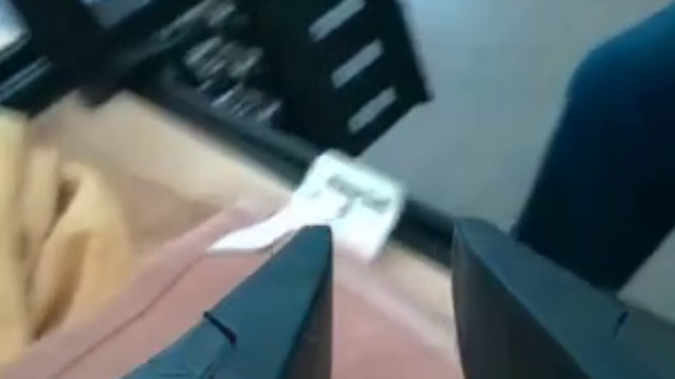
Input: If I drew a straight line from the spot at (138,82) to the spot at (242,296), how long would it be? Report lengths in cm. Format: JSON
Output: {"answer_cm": 35.4}
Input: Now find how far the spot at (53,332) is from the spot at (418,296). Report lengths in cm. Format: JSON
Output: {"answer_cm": 12.7}
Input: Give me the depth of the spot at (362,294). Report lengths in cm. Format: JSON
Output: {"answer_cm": 24.2}
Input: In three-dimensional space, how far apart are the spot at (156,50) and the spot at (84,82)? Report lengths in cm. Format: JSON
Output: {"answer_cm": 4.5}
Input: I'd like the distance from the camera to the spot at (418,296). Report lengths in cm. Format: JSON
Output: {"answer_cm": 23.4}
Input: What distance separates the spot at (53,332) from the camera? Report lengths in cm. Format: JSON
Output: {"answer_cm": 25.6}
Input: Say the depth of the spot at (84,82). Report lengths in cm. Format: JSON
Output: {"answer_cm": 41.3}
